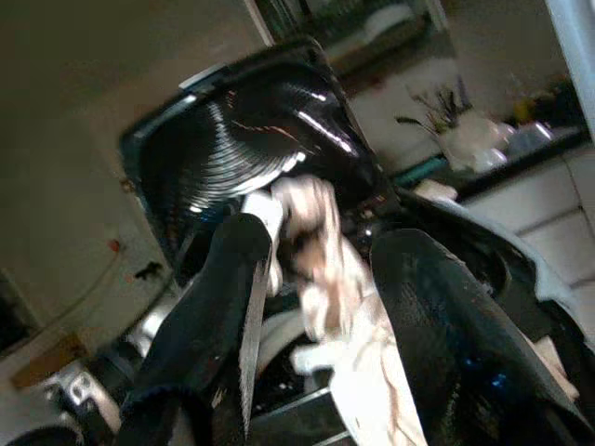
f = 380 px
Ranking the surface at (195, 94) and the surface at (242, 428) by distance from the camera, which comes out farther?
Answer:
surface at (195, 94)
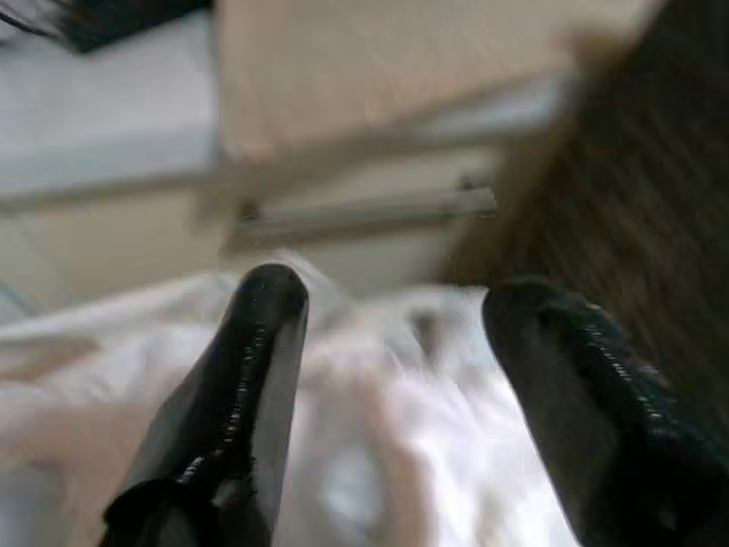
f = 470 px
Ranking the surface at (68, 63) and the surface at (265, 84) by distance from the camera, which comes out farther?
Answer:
surface at (68, 63)
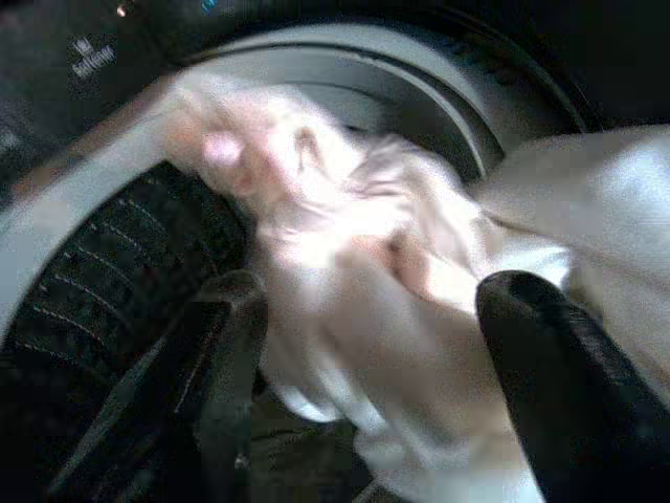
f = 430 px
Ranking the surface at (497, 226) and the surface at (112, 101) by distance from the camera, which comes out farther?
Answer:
surface at (112, 101)
